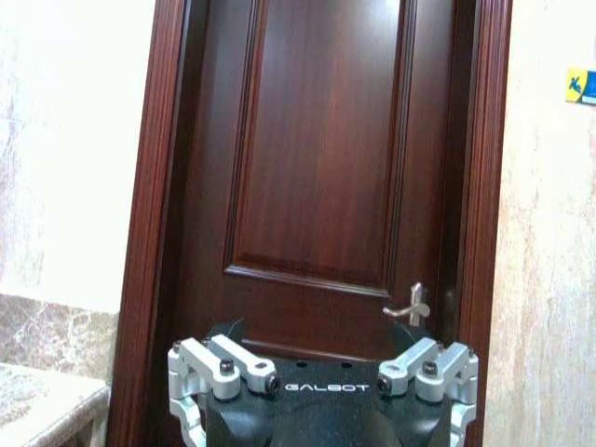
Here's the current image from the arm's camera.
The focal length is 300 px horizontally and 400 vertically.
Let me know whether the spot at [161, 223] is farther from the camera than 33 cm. yes
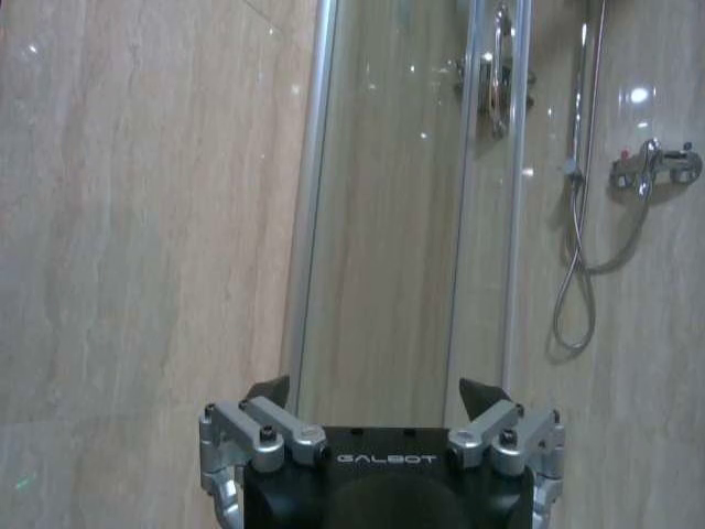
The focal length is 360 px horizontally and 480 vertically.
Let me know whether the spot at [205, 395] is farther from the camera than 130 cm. no
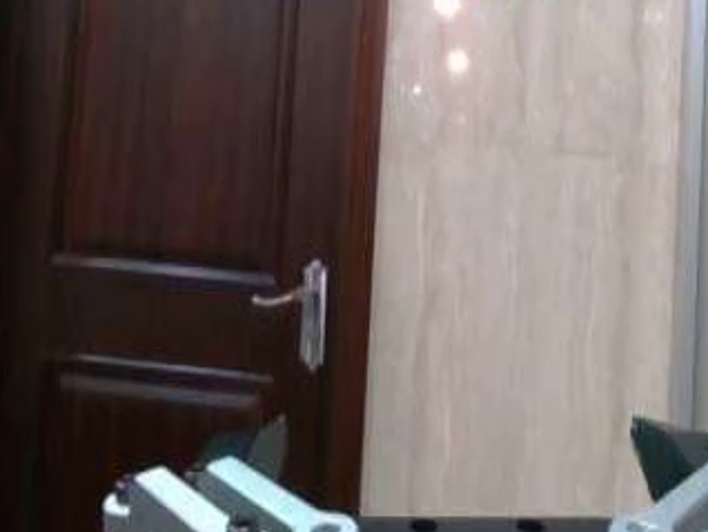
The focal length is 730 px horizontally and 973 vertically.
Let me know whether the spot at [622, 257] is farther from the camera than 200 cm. no
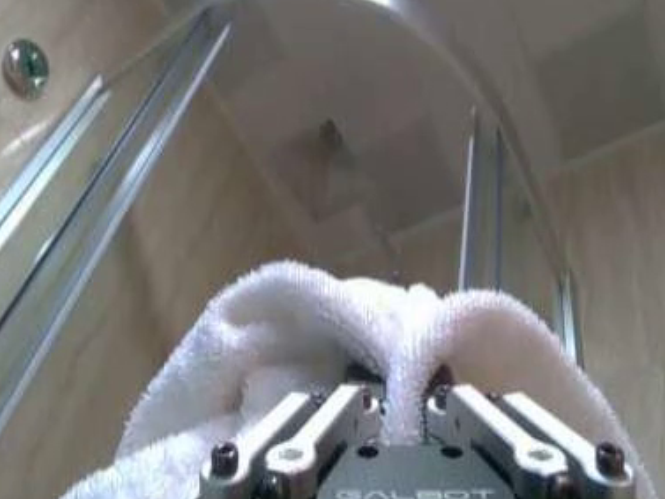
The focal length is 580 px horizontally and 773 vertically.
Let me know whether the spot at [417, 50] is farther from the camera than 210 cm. no
